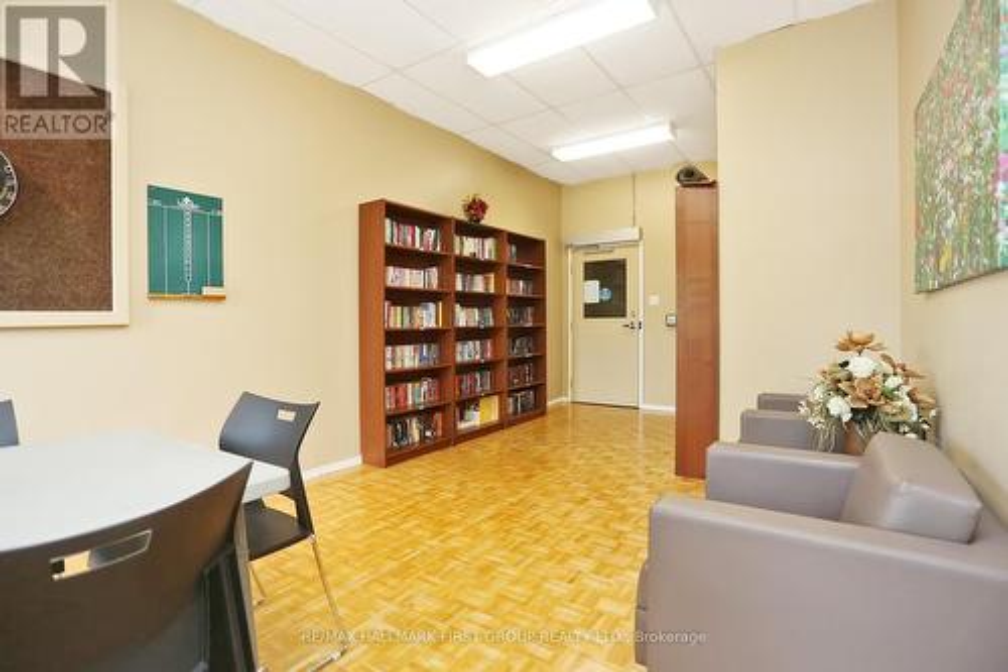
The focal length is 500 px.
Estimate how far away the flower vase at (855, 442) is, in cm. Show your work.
Endpoints: (855, 426), (855, 456)
True span ~ 11.5 cm
Span in pixels = 456 - 426 = 30 px
Depth = focal length * true span / span in pixels = 500 * 11.5 / 30 = 191.7 cm
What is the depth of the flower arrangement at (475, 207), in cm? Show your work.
Endpoints: (475, 194), (475, 223)
True span ~ 28.0 cm
Span in pixels = 223 - 194 = 29 px
Depth = focal length * true span / span in pixels = 500 * 28.0 / 29 = 482.8 cm
